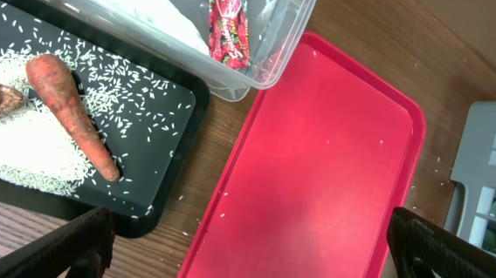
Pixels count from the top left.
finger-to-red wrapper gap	30.5 centimetres
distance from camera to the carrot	28.5 centimetres
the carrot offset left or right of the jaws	left: 18.2 centimetres
